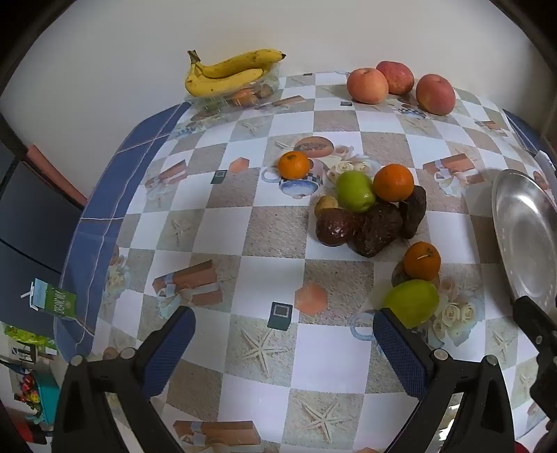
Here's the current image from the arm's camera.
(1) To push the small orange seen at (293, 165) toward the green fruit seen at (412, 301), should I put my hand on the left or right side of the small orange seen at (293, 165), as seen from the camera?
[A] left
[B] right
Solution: [A]
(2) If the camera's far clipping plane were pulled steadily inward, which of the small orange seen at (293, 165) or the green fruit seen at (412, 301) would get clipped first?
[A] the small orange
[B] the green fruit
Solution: [A]
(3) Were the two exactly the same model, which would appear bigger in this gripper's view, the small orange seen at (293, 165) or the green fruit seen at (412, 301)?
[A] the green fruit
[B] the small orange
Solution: [A]
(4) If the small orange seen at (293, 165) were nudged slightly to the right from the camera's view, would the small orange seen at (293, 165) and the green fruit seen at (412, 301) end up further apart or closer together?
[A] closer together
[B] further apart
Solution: [A]
